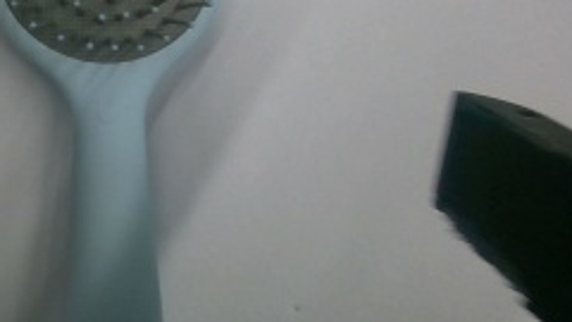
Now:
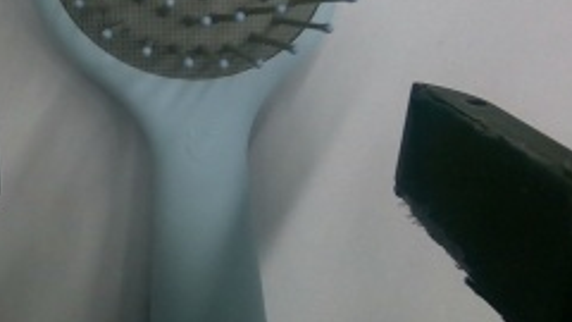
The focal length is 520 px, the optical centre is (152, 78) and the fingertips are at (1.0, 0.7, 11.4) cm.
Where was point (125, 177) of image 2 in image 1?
[56, 145]
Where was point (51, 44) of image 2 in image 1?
[1, 37]
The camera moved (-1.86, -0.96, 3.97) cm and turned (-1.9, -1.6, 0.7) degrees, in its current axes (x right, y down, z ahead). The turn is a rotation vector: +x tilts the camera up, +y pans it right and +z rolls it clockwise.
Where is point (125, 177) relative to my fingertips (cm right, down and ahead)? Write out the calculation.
Same point in image 1: (56, 145)
Lens distortion: small
Corrected for the turn = (56, 145) rotated by (1.9, 1.6, -0.7) degrees = (72, 128)
Parallax in x = 72 − 125 = -53 px
Pixels from centre = 72 − 152 = -80 px
Depth = (focal length × move right − pixels from centre × move ahead) / parallax = (520 × (-1.86) − (-80) × 3.97) / (-53) = (-967.2 − (-317.6)) / (-53) = -649.6 / (-53) = 12.3 cm
Right of the camera = (x − centre x) × depth / focal length = (125 − 152) × 12.3 / 520 = -0.6 cm
Down from the camera = (y − centre y) × depth / focal length = (177 − 78) × 12.3 / 520 = 2.3 cm
From the fingertips = (right, down, depth) − fingertips = (-0.6, 2.3, 12.3) − (1.0, 0.7, 11.4) = (-1.6, 1.6, 0.9) cm
Would the fingertips close on that exact spot? maybe
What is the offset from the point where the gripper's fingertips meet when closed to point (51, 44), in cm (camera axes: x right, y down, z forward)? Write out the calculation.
Same point in image 1: (1, 37)
Lens distortion: small
Corrected for the turn = (1, 37) rotated by (1.9, 1.6, -0.7) degrees = (16, 22)
Parallax in x = 16 − 51 = -35 px
Pixels from centre = 16 − 152 = -136 px
Depth = (focal length × move right − pixels from centre × move ahead) / parallax = (520 × (-1.86) − (-136) × 3.97) / (-35) = (-967.2 − (-539.92)) / (-35) = -427.28 / (-35) = 12.2 cm
Right of the camera = (x − centre x) × depth / focal length = (51 − 152) × 12.2 / 520 = -2.4 cm
Down from the camera = (y − centre y) × depth / focal length = (44 − 78) × 12.2 / 520 = -0.8 cm
From the fingertips = (right, down, depth) − fingertips = (-2.4, -0.8, 12.2) − (1.0, 0.7, 11.4) = (-3.4, -1.5, 0.8) cm
Would the fingertips close on that exact spot? maybe
